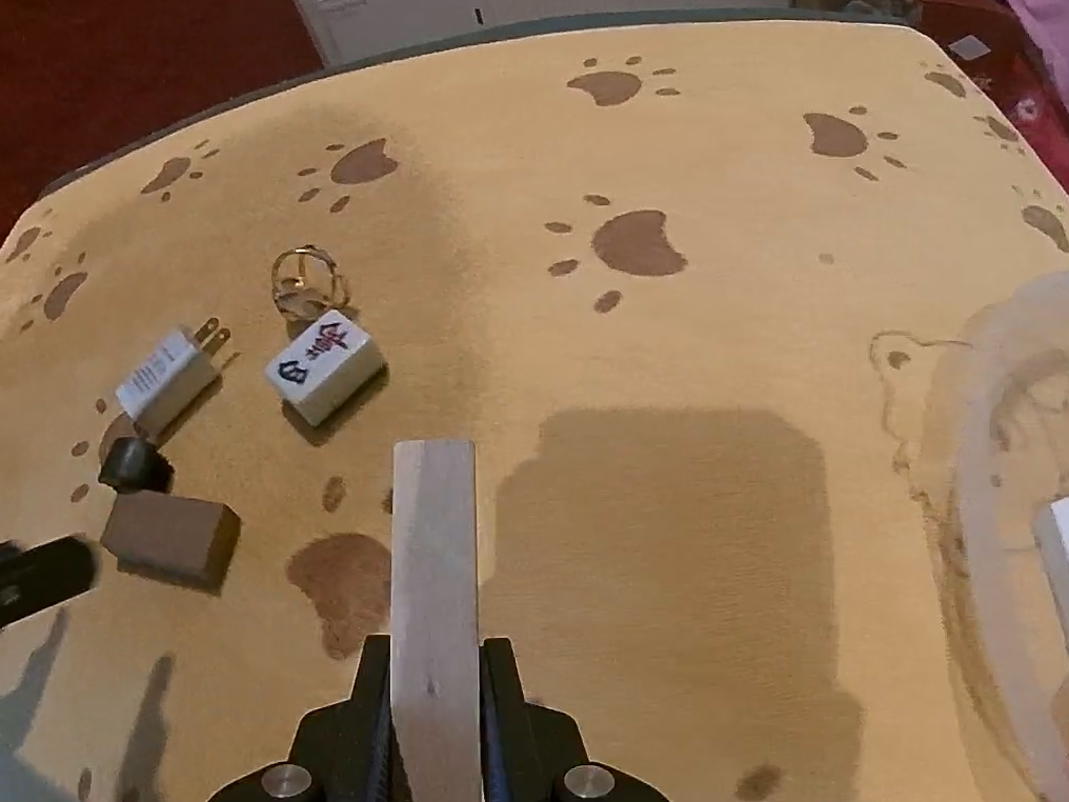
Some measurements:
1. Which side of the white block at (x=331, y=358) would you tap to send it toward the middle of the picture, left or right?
left
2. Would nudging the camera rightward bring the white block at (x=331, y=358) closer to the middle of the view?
no
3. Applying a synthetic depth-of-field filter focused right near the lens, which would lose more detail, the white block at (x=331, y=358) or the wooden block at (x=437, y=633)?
the white block
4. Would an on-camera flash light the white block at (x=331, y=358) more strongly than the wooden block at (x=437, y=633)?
no
